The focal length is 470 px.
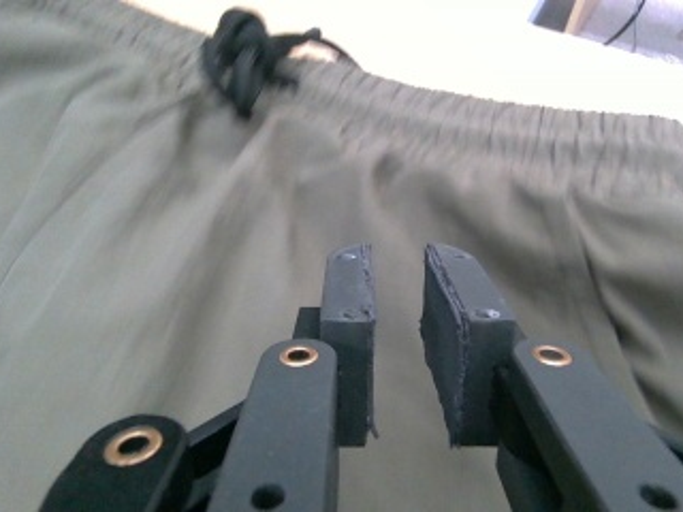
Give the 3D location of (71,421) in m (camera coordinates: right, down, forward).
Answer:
(-0.069, 0.043, 0.122)

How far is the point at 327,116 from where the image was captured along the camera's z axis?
189mm

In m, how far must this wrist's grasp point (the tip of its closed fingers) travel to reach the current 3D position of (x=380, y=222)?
0.055

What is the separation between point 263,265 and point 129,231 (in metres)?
0.050

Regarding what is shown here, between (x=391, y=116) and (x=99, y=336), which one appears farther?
(x=391, y=116)

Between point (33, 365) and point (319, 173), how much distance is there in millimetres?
109

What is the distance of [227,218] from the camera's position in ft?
0.541

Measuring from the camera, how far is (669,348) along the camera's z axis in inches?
4.60

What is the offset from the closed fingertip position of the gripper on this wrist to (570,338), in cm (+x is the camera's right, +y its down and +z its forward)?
(5.0, 1.6, 1.3)

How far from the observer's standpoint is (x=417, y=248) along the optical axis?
15.8cm

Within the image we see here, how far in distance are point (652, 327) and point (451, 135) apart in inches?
3.73

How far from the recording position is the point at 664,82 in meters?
0.221

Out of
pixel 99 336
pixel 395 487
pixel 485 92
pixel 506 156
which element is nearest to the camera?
pixel 395 487

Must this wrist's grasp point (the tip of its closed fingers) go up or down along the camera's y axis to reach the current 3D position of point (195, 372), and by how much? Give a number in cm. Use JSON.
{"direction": "down", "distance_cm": 2.6}

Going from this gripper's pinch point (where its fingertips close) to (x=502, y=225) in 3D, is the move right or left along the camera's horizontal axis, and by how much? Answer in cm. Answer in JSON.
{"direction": "right", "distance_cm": 3.8}

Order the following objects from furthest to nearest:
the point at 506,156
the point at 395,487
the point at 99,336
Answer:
1. the point at 506,156
2. the point at 99,336
3. the point at 395,487

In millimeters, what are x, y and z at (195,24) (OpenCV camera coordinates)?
(-86, -136, 275)

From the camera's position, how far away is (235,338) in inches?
5.34

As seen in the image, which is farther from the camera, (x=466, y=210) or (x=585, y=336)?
(x=466, y=210)

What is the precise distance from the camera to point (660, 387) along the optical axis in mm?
113

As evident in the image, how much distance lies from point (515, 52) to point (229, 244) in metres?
0.186

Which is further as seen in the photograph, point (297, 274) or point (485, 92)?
point (485, 92)

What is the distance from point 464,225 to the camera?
15.5 cm

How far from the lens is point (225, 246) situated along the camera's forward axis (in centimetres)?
15.9

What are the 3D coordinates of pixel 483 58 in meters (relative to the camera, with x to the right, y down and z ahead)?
(0.075, -0.104, 0.240)

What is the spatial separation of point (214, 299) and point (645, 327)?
0.122m

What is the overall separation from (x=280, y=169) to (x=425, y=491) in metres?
0.122
